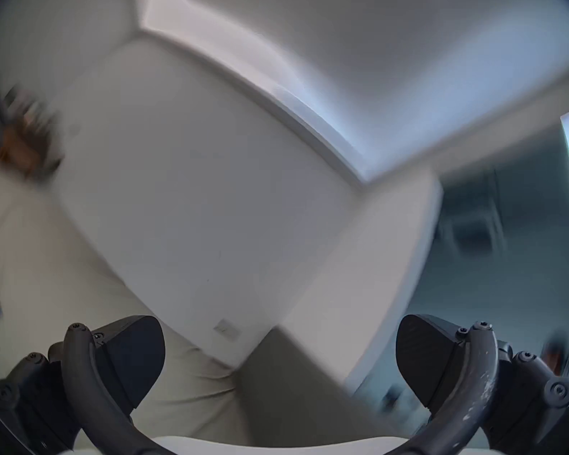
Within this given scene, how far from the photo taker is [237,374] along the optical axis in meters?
1.098

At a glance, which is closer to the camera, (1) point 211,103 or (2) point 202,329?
(2) point 202,329

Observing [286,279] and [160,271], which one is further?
[286,279]

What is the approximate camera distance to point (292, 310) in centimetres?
144.9

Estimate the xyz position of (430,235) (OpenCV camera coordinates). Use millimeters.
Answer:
(854, 60, 1006)

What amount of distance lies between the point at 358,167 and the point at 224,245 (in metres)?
1.419

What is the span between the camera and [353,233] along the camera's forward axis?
5.541 feet

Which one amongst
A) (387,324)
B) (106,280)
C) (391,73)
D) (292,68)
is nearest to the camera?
(387,324)

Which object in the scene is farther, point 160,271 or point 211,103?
point 211,103

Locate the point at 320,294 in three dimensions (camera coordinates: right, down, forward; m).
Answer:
(0.247, 0.463, 1.358)

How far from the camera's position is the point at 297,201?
5.434 ft

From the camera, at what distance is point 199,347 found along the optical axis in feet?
4.012

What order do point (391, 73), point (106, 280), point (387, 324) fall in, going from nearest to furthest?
point (387, 324) → point (106, 280) → point (391, 73)

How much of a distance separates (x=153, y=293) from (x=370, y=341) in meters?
1.339

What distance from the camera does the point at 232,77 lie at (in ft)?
5.228

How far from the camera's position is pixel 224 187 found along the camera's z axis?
147.1 centimetres

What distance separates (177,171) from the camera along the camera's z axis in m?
1.357

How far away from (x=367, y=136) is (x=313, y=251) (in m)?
1.291

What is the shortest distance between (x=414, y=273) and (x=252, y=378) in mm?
1064

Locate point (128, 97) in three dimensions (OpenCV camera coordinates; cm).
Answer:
(-143.4, -117.0, 123.8)

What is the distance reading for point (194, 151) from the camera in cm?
142.2

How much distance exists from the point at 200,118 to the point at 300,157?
94.2 cm

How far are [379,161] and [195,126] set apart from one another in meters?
1.808
